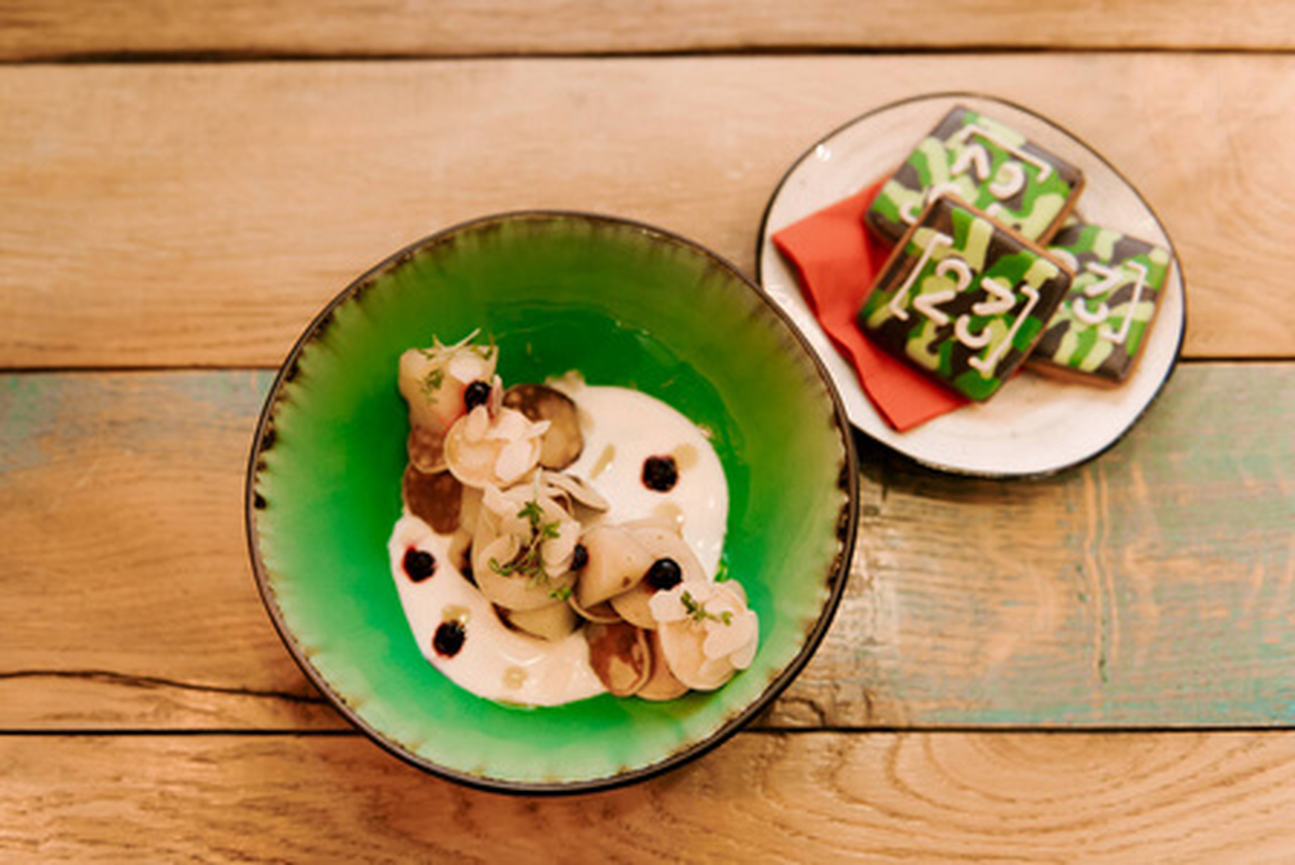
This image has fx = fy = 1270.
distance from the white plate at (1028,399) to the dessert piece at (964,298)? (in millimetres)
approx 48 millimetres
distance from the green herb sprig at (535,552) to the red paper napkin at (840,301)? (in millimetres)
approx 181 millimetres
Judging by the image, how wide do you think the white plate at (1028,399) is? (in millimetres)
That'd be about 168 millimetres.
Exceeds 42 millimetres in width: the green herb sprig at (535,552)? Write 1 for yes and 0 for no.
0
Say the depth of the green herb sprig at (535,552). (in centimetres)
42 centimetres, roughly.
